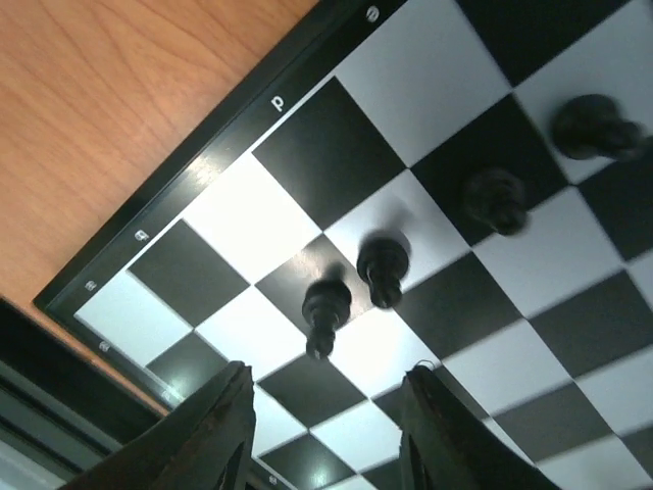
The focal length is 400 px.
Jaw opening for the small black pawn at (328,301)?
Around 1.3cm across.
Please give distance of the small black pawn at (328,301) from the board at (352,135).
About 5.1cm.
